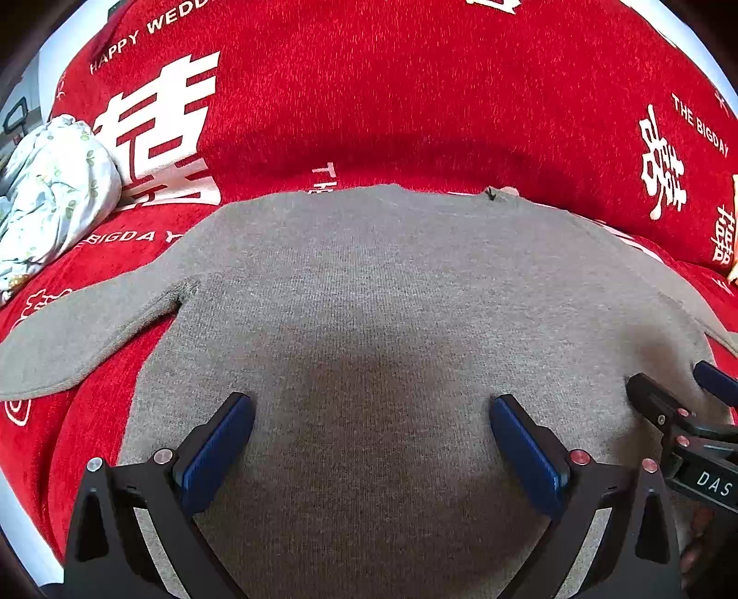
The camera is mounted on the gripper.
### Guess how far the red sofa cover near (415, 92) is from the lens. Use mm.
about 250 millimeters

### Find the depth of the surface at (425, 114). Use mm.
about 264 millimeters

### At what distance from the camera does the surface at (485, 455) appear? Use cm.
about 9.1 centimeters

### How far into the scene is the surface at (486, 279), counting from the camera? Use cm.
about 17.0 centimeters

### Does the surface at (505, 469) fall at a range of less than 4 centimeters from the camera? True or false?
false

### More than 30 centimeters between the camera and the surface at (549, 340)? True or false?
false

